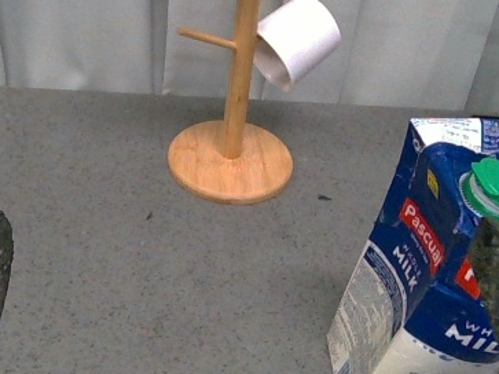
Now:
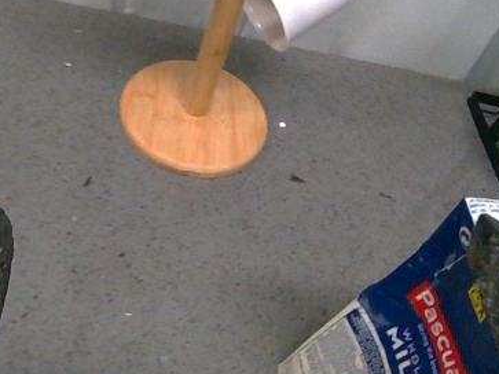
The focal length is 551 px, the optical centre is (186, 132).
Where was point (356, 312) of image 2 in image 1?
[370, 249]
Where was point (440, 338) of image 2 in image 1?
[425, 235]
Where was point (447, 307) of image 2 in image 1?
[422, 207]
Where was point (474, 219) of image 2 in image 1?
[418, 130]
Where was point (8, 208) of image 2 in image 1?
[88, 239]
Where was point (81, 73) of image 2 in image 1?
[134, 140]
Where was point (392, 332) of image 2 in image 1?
[396, 250]
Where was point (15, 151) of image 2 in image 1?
[89, 200]
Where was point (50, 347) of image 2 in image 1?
[135, 334]
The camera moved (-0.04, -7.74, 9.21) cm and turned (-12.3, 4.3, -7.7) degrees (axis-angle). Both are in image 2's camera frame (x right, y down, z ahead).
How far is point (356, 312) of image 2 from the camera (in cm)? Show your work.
In image 1: (370, 249)
Lens distortion: small
Corrected for the turn = (370, 249) rotated by (12.3, -4.3, 7.7) degrees = (312, 148)
Parallax in y = 148 - 312 = -164 px
Pixels from centre = 148 - 132 = 16 px
Depth = (focal length * move down - pixels from centre * move ahead) / parallax = (551 * (-7.74) - 16 * 9.21) / (-164) = (-4264.74 - 147.36) / (-164) = -4412.1 / (-164) = 26.9 cm
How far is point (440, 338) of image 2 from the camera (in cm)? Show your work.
In image 1: (425, 235)
Lens distortion: small
Corrected for the turn = (425, 235) rotated by (12.3, -4.3, 7.7) degrees = (365, 141)
Parallax in y = 141 - 338 = -197 px
Pixels from centre = 141 - 132 = 9 px
Depth = (focal length * move down - pixels from centre * move ahead) / parallax = (551 * (-7.74) - 9 * 9.21) / (-197) = (-4264.74 - 82.89) / (-197) = -4347.63 / (-197) = 22.1 cm
